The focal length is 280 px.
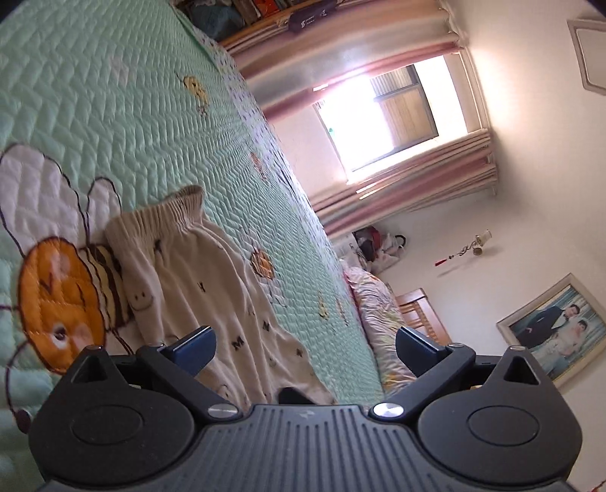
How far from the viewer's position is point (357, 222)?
2.74 m

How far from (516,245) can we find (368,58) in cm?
221.2

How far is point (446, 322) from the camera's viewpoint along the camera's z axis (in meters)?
2.04

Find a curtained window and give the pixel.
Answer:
[379,125]

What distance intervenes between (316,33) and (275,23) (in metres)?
0.37

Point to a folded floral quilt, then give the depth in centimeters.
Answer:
(379, 322), 153.8 centimeters

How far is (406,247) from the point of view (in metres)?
2.97

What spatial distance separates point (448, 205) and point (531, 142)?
125.9 centimetres

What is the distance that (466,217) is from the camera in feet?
9.25

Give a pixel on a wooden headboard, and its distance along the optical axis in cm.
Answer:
(420, 310), 213.7 cm

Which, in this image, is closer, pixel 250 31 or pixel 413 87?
pixel 250 31

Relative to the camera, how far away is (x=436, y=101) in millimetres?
2727

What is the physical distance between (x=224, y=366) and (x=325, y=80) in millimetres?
2460

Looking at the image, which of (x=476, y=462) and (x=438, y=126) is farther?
(x=438, y=126)

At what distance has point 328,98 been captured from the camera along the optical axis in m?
2.41

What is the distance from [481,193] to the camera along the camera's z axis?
2878 millimetres

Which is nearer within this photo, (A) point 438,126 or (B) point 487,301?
(B) point 487,301

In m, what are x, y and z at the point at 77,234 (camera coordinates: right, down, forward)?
(-0.131, -0.016, 0.123)

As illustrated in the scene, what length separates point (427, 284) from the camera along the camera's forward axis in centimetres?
245.3

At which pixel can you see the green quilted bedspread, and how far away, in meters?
(113,113), 0.187 meters

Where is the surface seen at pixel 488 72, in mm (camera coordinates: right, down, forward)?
(1744, -1815, 1822)
